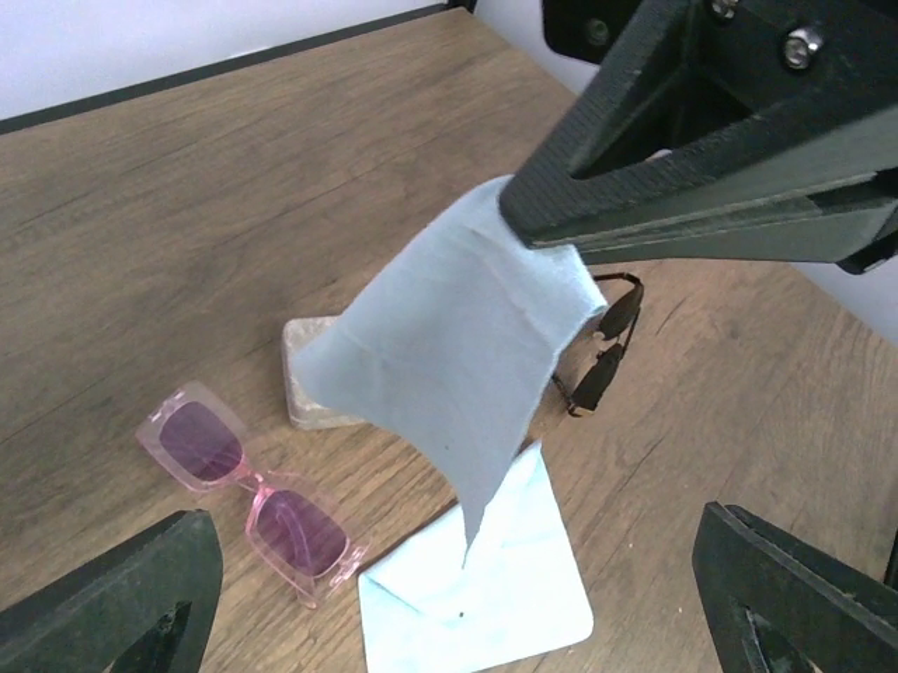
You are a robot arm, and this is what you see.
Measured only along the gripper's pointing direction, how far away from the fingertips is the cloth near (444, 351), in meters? around 0.056 m
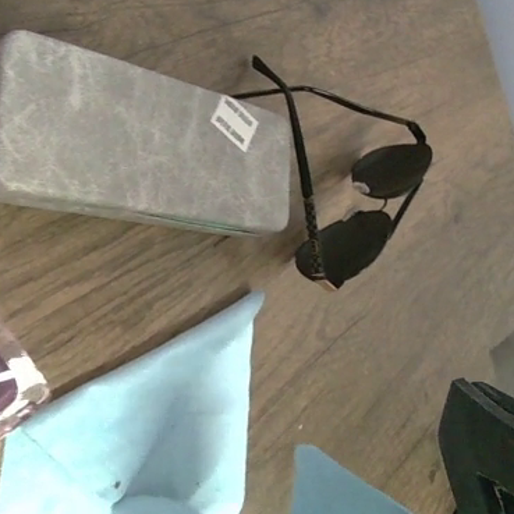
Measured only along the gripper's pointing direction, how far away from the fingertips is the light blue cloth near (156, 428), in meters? around 0.131 m
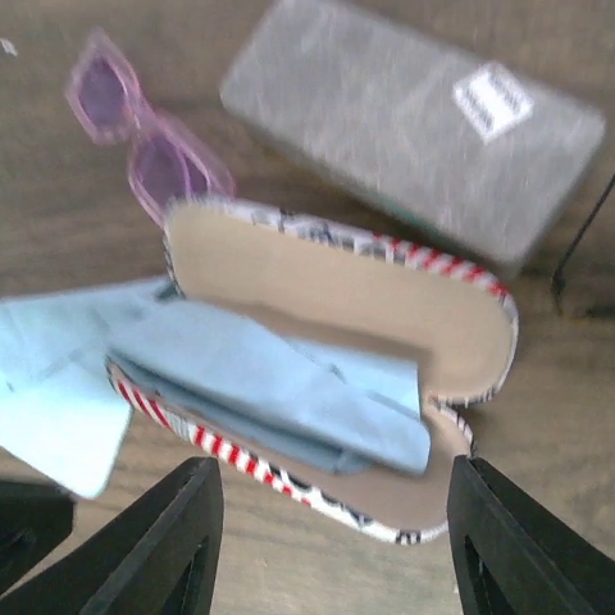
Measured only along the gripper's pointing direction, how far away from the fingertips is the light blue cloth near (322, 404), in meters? around 0.097 m
